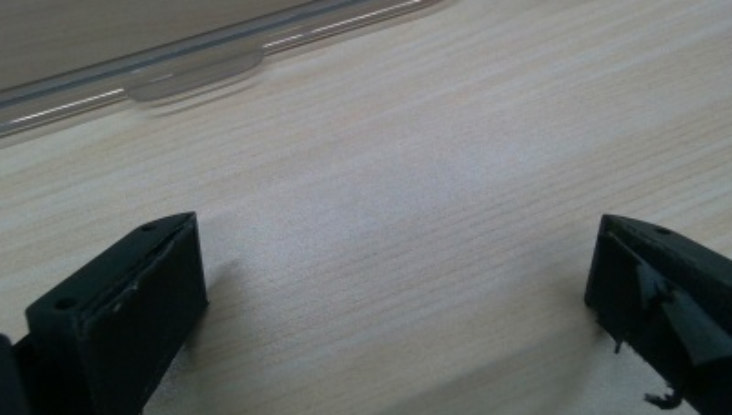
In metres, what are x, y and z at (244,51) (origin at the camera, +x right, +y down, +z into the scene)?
(-0.040, -0.051, 0.129)

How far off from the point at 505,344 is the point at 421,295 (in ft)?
0.074

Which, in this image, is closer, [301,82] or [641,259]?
[641,259]

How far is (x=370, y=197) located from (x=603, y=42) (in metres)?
0.101

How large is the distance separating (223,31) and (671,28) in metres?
0.158

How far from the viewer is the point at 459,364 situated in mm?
93

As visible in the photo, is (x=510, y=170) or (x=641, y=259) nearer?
(x=641, y=259)

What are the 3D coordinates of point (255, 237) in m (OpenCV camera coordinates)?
(-0.030, 0.008, 0.106)

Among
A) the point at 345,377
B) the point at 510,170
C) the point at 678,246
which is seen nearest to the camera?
the point at 678,246

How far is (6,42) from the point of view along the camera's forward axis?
0.134 meters

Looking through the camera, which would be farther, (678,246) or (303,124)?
(303,124)

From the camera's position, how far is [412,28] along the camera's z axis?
14.1 cm

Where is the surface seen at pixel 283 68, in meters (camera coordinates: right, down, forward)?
(-0.028, -0.047, 0.132)

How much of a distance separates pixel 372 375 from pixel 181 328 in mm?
43

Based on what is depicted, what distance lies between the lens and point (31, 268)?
0.102m

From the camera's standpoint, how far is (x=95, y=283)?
6.0cm

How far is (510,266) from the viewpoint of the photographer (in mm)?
103

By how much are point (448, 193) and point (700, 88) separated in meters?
0.093

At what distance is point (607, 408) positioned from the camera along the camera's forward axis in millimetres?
89

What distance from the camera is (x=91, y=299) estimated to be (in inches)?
2.22

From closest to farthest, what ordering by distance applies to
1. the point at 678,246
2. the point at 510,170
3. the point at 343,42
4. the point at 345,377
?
the point at 678,246 < the point at 345,377 < the point at 510,170 < the point at 343,42

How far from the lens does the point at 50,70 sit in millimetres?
129
